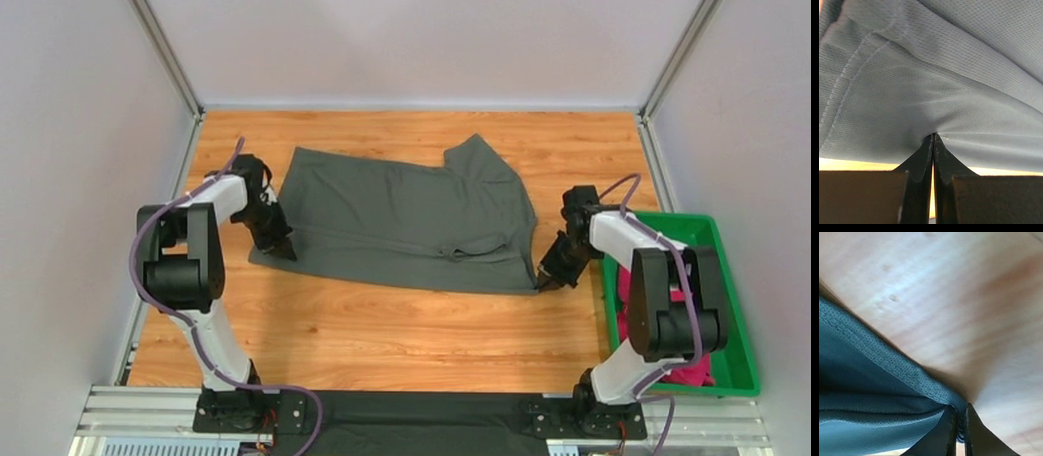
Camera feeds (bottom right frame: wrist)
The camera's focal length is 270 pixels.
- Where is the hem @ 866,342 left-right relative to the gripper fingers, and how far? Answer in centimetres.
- 4.3 cm left.
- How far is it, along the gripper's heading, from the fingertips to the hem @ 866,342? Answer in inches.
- 0.4 in.
